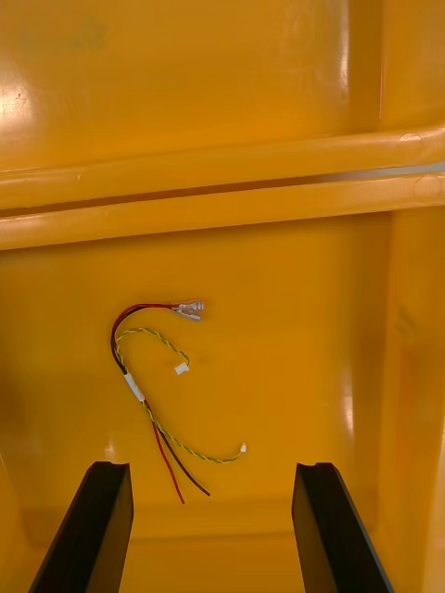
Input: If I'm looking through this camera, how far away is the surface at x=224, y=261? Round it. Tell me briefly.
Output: It's roughly 9 in from the lens.
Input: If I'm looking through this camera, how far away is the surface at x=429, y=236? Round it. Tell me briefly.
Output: It's roughly 7 in from the lens.
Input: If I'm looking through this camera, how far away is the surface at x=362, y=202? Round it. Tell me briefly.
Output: It's roughly 6 in from the lens.
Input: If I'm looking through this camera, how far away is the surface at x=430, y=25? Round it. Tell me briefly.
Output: It's roughly 7 in from the lens.
